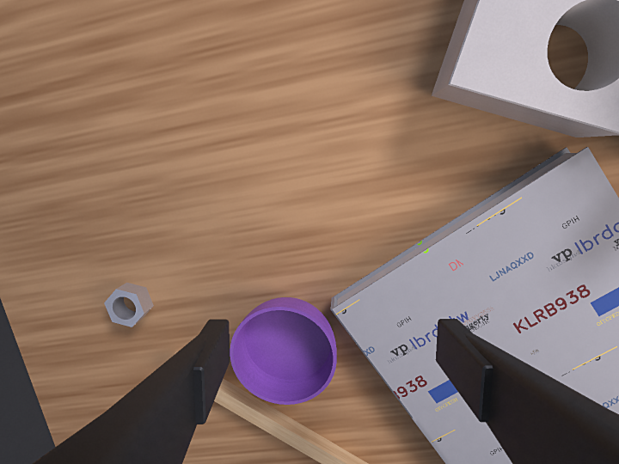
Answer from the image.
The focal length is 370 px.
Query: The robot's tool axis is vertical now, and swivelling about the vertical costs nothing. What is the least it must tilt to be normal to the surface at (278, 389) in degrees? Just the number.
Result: 84
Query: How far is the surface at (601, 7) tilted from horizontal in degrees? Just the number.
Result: 90
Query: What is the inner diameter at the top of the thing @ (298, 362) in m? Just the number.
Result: 0.05
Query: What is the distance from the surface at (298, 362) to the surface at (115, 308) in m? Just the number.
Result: 0.10
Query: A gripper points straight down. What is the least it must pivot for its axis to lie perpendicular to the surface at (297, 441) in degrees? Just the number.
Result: 1
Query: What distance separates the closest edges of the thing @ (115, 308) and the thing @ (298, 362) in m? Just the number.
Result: 0.05
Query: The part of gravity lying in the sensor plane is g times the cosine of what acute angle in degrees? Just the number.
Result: 77
